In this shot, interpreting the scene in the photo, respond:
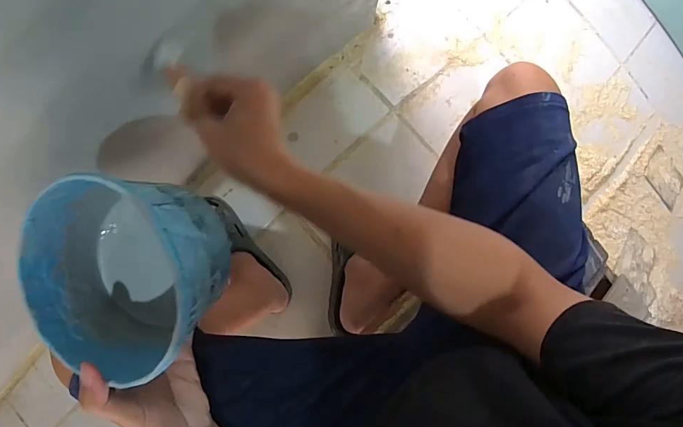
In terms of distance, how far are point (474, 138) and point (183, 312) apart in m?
0.425

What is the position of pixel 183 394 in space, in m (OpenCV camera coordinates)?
(-0.133, 0.153, 0.328)

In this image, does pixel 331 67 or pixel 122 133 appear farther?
pixel 331 67

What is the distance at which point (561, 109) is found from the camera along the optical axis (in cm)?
50.7

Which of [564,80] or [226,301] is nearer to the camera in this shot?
[226,301]

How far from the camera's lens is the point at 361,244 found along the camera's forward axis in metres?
0.388

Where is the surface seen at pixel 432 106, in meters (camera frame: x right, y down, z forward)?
(0.197, -0.231, 0.908)

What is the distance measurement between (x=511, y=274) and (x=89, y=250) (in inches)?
14.69

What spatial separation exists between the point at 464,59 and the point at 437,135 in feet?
0.648

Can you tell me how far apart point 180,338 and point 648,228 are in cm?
113.4

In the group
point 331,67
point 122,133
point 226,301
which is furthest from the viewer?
point 331,67

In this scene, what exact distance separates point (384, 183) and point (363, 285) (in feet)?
0.840

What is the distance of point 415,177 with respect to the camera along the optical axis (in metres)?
0.895

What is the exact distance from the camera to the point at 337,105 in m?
0.902

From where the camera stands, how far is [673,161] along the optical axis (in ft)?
3.071

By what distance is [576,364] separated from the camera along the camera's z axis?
0.852 ft

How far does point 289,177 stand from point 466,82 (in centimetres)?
68.4

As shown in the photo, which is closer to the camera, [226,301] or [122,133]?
[122,133]

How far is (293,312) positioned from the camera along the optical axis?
2.869 ft

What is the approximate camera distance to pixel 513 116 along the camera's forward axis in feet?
1.640

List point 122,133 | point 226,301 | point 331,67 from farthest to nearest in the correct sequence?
point 331,67 → point 226,301 → point 122,133

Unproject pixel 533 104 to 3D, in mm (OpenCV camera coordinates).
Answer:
(241, -137, 495)

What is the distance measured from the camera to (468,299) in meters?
0.373
